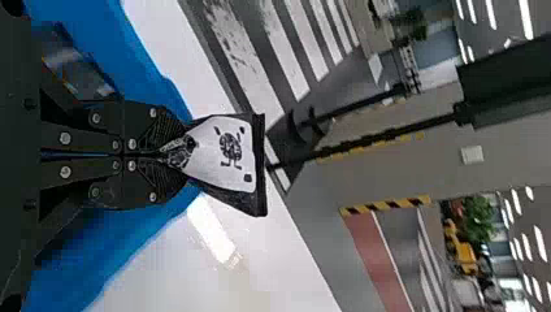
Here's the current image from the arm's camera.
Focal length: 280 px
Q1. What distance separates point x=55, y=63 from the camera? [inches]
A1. The camera is 10 in from point x=55, y=63.

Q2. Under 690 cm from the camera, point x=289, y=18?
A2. yes

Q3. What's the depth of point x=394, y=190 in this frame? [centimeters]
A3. Point x=394, y=190 sits about 240 cm away.

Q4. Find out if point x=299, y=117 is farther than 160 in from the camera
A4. no

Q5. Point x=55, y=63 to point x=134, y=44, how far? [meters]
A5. Estimated: 0.07 m.

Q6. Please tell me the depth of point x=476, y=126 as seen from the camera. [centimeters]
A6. Looks like 138 cm.

